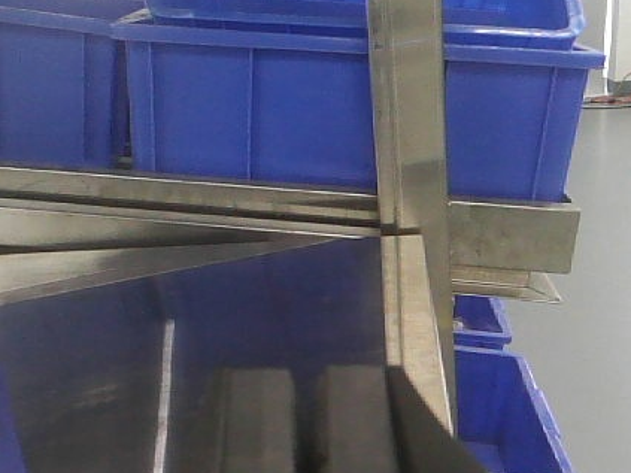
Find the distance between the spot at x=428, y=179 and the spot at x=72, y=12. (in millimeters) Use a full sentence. Measured point to point, the spot at x=428, y=179 and the spot at x=72, y=12 are 560 mm apart.
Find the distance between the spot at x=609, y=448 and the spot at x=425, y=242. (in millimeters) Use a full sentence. Measured point to point, the spot at x=609, y=448 and the spot at x=425, y=242 are 993 mm apart.
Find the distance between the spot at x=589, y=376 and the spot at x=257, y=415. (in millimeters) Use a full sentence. Measured point to point, the spot at x=589, y=376 and the spot at x=257, y=415 are 1724 mm apart.
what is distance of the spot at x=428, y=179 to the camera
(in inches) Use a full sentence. The spot at x=428, y=179 is at a depth of 25.7 in.
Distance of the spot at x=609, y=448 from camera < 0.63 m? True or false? false
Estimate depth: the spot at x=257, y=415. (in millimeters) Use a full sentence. Measured from the camera, the spot at x=257, y=415 is 102 mm away.
